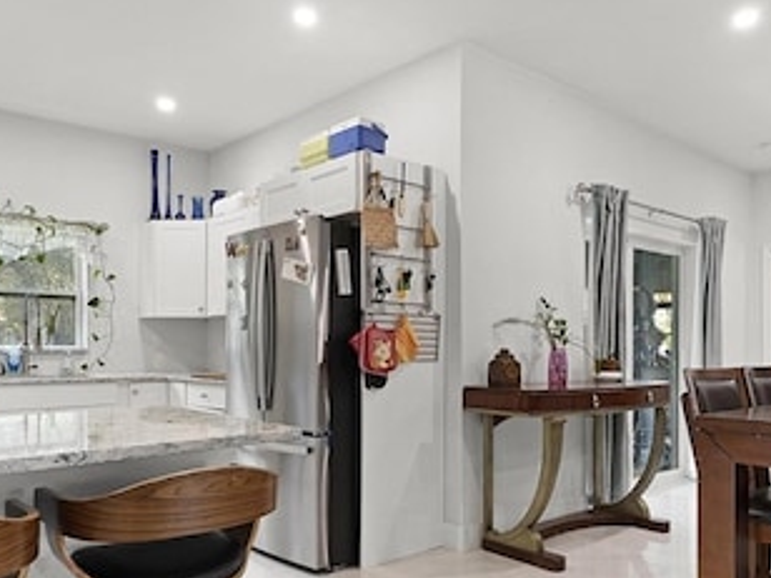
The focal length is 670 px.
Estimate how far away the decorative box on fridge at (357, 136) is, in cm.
366.4
